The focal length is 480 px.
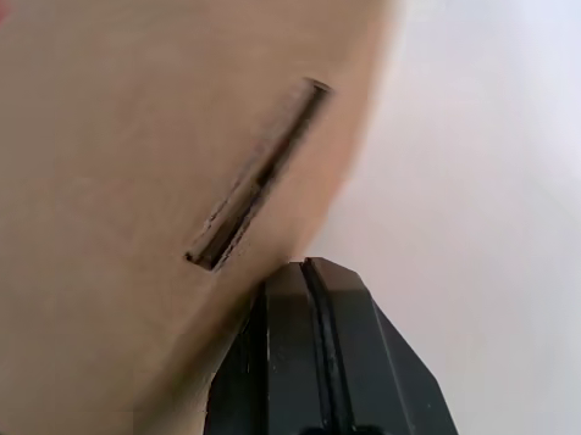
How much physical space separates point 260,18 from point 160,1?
0.02m

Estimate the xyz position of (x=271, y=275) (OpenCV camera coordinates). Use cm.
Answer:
(-0.4, 1.1, 8.6)

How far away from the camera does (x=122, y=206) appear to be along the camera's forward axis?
0.07m

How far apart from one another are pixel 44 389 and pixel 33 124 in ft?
0.14

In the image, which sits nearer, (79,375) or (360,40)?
(79,375)

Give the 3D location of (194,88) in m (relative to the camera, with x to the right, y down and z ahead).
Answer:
(-0.016, -0.021, 0.079)

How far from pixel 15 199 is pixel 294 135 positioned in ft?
0.14

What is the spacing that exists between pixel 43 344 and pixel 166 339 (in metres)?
0.02

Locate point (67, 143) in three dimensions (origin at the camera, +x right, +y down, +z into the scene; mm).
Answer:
(-35, -12, 74)

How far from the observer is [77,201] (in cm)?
7.0

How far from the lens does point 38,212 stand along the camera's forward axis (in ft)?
0.23

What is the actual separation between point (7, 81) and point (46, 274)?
0.122ft

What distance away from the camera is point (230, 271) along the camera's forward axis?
7.1cm

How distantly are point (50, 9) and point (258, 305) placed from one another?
0.07 m

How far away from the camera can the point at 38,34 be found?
8.5 cm

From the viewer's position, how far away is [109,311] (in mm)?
64

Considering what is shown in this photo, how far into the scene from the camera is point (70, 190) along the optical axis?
7.1cm

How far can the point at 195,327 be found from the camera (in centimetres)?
6.8

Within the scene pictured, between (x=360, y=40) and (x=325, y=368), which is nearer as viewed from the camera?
(x=325, y=368)

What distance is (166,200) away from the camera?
0.07 m

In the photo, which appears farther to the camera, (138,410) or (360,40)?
(360,40)
